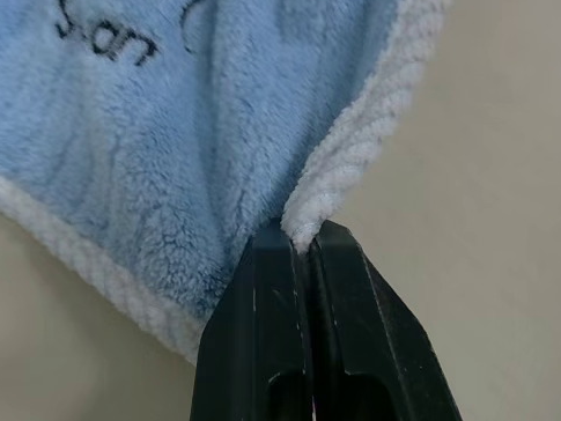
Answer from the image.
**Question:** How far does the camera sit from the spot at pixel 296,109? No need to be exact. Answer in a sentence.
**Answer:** Seen from the camera, the spot at pixel 296,109 lies at a depth of 10 centimeters.

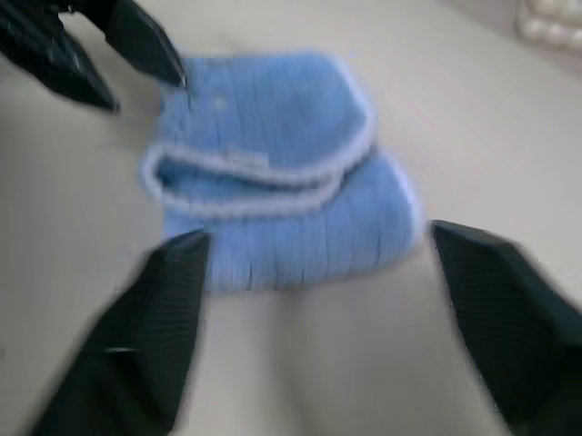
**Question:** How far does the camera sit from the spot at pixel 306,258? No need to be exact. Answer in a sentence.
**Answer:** Seen from the camera, the spot at pixel 306,258 lies at a depth of 16 centimeters.

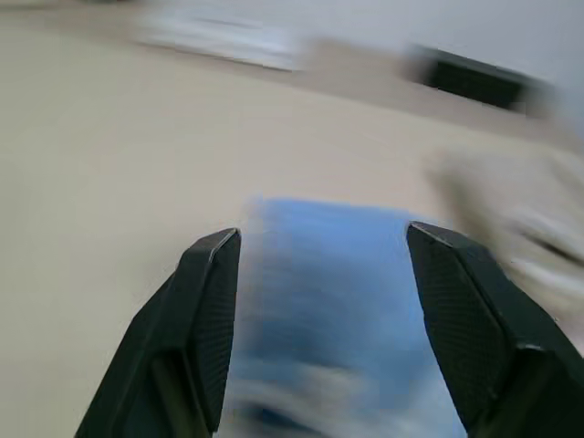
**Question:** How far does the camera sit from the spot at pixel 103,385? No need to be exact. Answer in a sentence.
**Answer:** Seen from the camera, the spot at pixel 103,385 lies at a depth of 6 centimeters.

